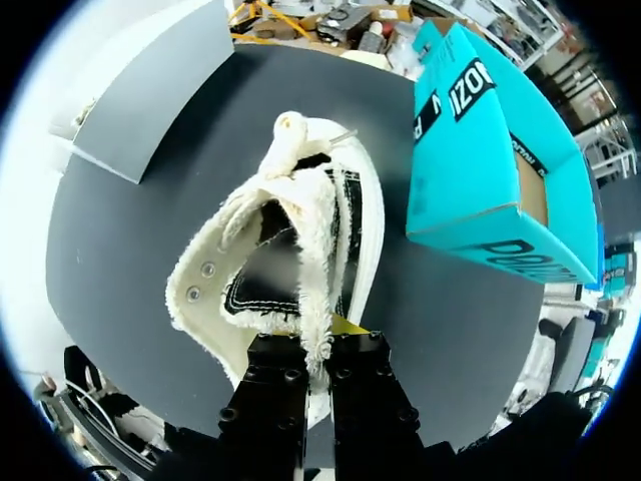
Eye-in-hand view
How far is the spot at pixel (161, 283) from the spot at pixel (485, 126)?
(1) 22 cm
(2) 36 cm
(2) 36 cm
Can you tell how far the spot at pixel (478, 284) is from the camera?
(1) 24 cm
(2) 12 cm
(1) 24 cm
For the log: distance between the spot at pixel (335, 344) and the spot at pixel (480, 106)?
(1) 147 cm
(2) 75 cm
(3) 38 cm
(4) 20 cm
(4) 20 cm
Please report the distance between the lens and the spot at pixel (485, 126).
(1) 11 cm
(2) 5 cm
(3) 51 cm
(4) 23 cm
(1) 11 cm
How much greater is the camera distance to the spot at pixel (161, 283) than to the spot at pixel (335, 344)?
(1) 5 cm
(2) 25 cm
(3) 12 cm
(3) 12 cm
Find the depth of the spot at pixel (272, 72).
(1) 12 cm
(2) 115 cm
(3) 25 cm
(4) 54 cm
(3) 25 cm
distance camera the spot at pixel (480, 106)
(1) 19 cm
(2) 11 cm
(2) 11 cm
